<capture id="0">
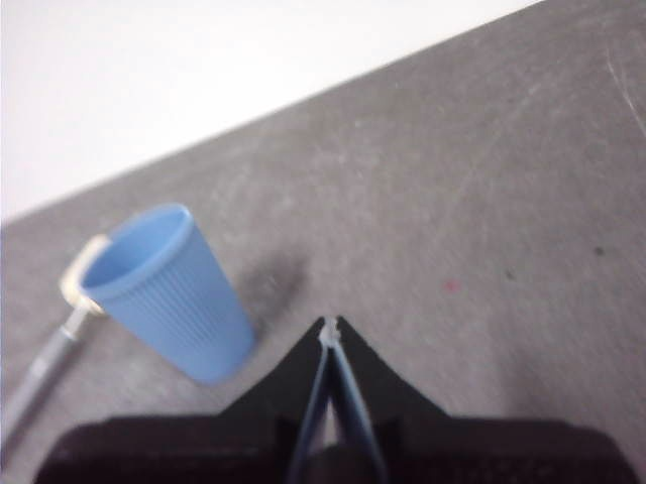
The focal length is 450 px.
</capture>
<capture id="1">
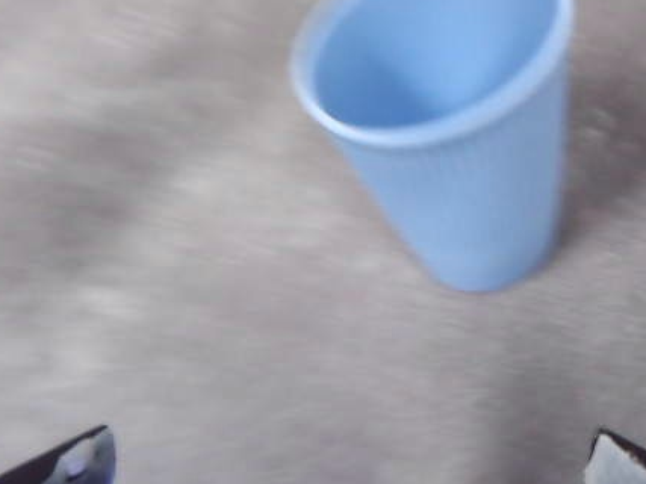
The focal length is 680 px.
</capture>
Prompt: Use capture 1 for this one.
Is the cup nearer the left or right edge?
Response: right

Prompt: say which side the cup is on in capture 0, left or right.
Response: left

